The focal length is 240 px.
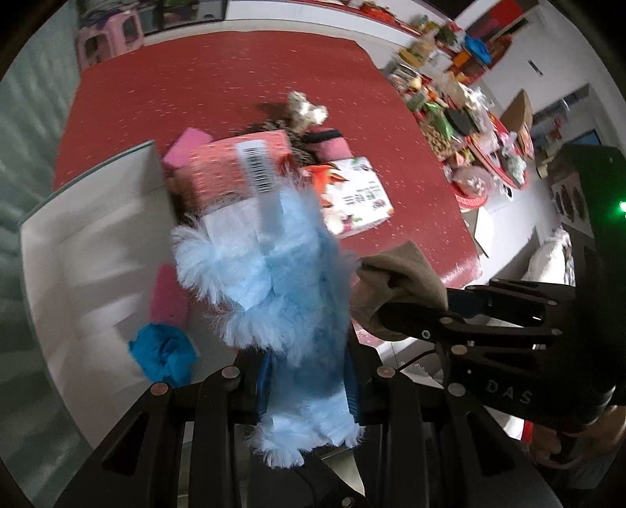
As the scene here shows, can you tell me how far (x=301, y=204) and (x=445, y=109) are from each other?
28.55 inches

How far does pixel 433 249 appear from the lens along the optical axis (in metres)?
0.41

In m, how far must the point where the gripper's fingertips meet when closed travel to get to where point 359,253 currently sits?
0.23

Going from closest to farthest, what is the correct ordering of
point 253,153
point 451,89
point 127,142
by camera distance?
1. point 253,153
2. point 127,142
3. point 451,89

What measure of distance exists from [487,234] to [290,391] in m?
1.48

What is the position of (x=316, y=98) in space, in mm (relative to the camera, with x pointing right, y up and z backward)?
(17, 312, -371)

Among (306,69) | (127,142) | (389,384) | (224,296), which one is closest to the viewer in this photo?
(389,384)

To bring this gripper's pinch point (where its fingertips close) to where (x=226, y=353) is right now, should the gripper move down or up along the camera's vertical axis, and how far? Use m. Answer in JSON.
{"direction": "down", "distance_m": 0.069}

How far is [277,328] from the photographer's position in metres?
0.10

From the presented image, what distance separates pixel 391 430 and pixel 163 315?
256mm

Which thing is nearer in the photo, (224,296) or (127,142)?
(224,296)

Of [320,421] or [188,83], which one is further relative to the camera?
[188,83]

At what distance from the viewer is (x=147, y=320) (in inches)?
9.38

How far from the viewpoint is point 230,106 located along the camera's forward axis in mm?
318

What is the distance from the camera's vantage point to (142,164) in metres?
0.19

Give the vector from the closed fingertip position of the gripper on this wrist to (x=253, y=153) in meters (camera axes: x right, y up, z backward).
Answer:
(-0.039, 0.116, -0.028)

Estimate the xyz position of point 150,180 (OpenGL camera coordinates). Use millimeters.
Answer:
(-182, 99, -224)

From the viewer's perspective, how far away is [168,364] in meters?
0.20

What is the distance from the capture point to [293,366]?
0.10 meters

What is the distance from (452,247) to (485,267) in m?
1.09

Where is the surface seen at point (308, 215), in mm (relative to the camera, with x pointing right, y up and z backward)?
(0, 23, -110)

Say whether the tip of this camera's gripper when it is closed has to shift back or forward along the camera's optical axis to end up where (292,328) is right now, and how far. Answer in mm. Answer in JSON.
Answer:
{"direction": "back", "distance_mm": 30}

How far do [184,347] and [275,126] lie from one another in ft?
1.03

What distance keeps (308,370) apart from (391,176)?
15.71 inches

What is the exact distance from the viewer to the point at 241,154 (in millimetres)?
156

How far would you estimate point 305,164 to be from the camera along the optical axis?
0.30 m

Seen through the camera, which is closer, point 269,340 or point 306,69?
point 269,340
